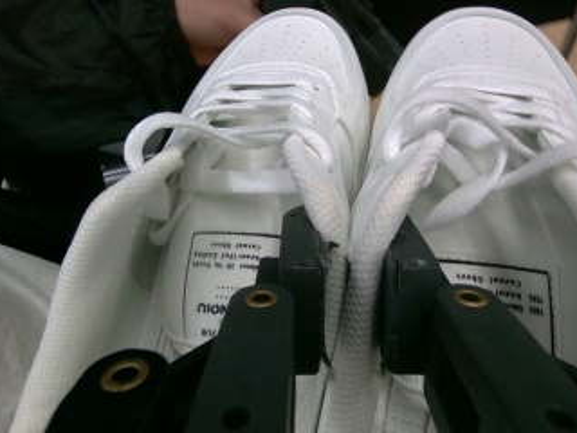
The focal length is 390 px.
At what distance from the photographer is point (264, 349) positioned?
0.200ft

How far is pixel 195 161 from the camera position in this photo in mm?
154

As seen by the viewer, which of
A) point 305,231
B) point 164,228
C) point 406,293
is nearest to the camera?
point 406,293

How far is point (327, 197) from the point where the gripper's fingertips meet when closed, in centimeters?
1.3

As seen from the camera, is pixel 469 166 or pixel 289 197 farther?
pixel 289 197

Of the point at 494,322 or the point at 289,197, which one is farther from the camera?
the point at 289,197

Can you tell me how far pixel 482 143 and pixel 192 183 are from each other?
106 mm

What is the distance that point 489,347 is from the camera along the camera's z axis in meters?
0.059

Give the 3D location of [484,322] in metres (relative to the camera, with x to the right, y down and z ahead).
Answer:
(0.033, 0.018, 0.065)

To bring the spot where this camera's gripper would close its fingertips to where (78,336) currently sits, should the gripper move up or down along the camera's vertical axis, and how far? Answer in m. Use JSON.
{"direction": "down", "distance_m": 0.025}

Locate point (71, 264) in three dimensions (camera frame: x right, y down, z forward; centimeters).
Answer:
(-5.5, 1.2, 10.2)

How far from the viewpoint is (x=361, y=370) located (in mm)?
93

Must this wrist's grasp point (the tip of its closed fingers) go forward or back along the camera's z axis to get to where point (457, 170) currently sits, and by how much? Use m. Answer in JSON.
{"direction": "forward", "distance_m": 0.019}

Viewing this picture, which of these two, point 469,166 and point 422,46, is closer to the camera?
point 469,166

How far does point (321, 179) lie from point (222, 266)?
5.6 centimetres

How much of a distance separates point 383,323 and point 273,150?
9.6 centimetres

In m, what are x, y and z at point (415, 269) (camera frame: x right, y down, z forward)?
(0.026, 0.011, 0.079)

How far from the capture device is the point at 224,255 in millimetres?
152

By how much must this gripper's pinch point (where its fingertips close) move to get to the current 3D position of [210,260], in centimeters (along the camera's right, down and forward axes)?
(-4.5, 1.0, 4.0)

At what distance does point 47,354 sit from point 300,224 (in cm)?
7.2

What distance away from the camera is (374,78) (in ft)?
0.992

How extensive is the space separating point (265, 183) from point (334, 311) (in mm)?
78

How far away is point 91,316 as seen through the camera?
0.355 feet

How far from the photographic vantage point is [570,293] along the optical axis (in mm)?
112

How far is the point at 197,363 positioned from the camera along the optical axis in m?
0.069

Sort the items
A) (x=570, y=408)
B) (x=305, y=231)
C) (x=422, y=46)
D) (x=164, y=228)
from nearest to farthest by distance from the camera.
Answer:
1. (x=570, y=408)
2. (x=305, y=231)
3. (x=164, y=228)
4. (x=422, y=46)
